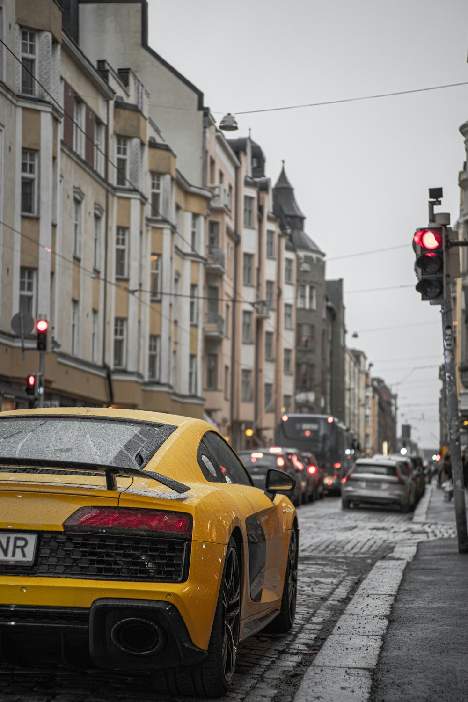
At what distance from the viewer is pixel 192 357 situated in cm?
5003

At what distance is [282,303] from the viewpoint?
3012 inches

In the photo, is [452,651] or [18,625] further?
[452,651]

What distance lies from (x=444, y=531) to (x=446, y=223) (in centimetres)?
804

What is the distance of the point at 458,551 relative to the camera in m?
13.5

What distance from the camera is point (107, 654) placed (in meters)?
4.66

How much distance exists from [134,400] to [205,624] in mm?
34286

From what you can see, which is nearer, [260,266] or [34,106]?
[34,106]

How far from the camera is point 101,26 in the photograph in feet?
145

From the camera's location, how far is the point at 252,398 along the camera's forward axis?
64.7 m

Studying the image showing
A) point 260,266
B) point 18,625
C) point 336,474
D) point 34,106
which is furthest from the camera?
point 260,266

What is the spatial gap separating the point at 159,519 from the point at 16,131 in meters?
25.1

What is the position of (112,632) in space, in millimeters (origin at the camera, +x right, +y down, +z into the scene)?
(-518, 1196, 4629)

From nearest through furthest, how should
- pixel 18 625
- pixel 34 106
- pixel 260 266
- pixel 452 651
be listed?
pixel 18 625, pixel 452 651, pixel 34 106, pixel 260 266

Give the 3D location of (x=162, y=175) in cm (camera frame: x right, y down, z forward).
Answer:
(-288, -707, 4394)

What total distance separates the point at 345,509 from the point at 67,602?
26416mm

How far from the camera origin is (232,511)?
18.0 ft

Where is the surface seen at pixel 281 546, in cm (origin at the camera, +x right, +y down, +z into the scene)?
(31, 126, 700)

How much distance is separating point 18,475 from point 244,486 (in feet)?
6.67

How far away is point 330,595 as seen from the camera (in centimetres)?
994

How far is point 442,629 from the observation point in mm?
7234

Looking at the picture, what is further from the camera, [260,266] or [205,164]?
[260,266]

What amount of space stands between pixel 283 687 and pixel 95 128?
1285 inches
